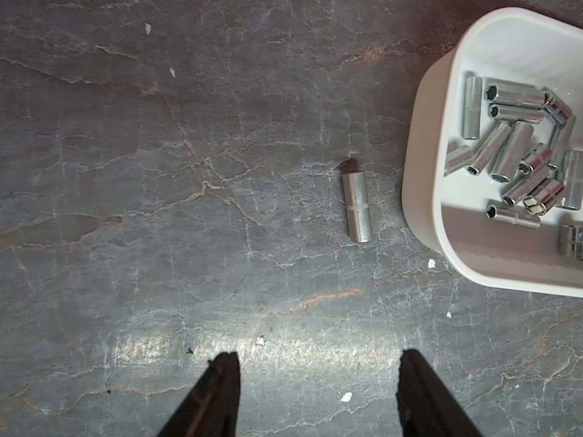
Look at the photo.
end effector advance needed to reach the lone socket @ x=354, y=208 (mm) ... 141
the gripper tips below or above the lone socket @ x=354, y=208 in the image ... below
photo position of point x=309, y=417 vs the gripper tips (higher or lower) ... lower
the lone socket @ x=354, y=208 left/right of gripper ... right
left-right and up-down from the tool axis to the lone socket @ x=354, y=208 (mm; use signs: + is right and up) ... 27, -36
